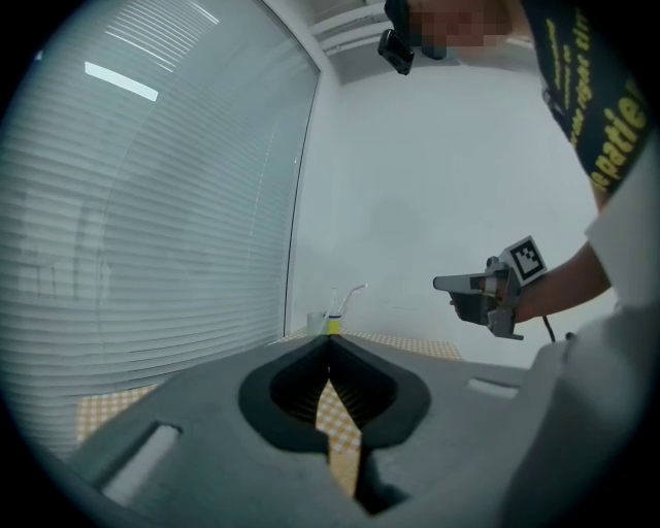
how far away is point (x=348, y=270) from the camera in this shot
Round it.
0.77 m
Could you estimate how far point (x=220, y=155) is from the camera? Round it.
0.32 m
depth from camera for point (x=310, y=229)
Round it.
0.66 m
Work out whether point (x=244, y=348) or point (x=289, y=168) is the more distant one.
Point (x=289, y=168)
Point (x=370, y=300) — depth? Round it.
0.71 m
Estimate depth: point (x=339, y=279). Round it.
0.78 m
